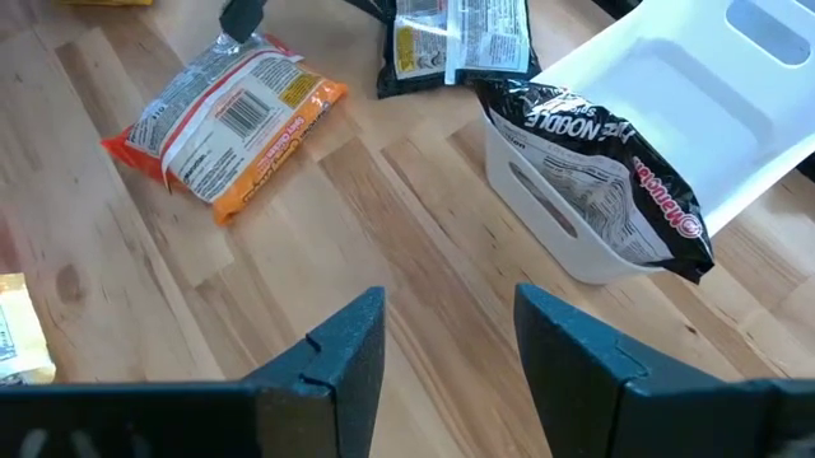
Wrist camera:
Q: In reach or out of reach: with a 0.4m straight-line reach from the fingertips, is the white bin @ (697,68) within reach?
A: Yes
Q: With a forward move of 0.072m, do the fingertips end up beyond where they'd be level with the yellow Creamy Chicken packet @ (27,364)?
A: No
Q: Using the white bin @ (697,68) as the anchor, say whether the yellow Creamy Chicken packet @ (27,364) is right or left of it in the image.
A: Left
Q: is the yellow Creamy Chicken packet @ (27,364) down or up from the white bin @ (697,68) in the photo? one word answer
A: Down
